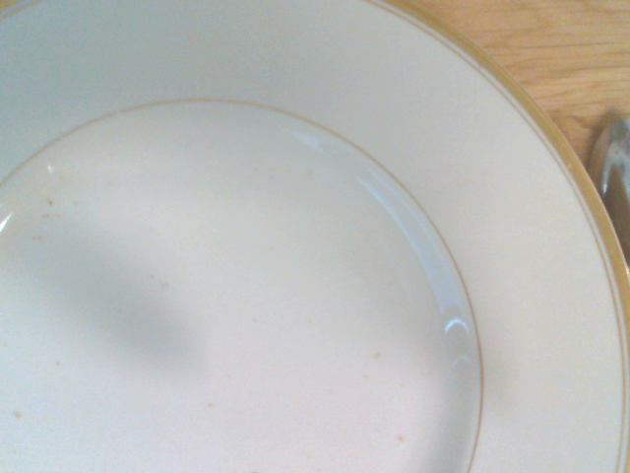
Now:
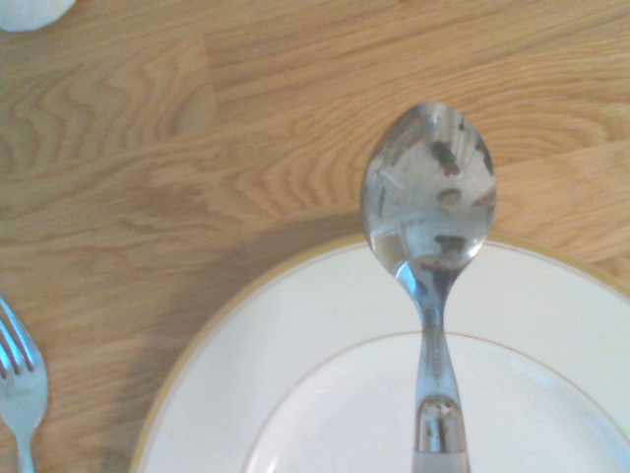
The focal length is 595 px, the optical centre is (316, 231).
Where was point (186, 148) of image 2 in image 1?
out of view
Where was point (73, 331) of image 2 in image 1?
out of view
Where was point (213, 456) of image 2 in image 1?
out of view
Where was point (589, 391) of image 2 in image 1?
[434, 260]
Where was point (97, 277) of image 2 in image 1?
out of view
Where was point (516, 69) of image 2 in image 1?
out of view
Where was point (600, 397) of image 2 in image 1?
[445, 270]
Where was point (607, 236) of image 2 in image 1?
[523, 82]
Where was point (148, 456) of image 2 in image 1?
out of view
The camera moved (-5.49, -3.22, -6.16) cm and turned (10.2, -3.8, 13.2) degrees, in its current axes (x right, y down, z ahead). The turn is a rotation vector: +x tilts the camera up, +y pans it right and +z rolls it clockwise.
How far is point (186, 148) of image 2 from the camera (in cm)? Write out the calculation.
Same point in image 1: out of view, so can't triangulate
Depth: about 29.4 cm
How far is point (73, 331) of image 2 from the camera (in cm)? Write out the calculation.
Same point in image 1: out of view, so can't triangulate
Depth: about 28.0 cm
